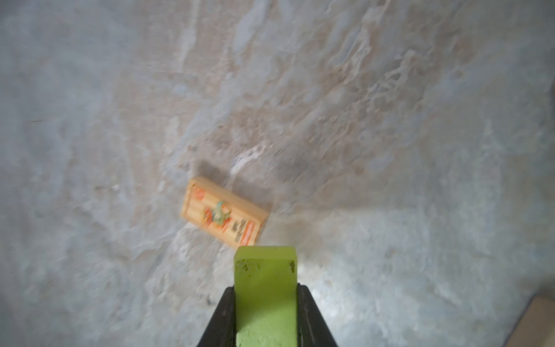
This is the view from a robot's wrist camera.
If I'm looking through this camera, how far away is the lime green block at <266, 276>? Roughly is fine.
9 cm
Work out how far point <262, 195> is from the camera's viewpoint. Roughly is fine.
14 cm
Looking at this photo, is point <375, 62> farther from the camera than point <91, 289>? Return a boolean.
false
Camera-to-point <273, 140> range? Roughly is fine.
13 cm
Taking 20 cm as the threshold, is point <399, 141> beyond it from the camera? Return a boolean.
false
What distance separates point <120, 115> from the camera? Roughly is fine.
17 cm
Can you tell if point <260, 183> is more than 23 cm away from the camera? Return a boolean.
false
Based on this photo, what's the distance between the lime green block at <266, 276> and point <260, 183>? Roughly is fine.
6 cm
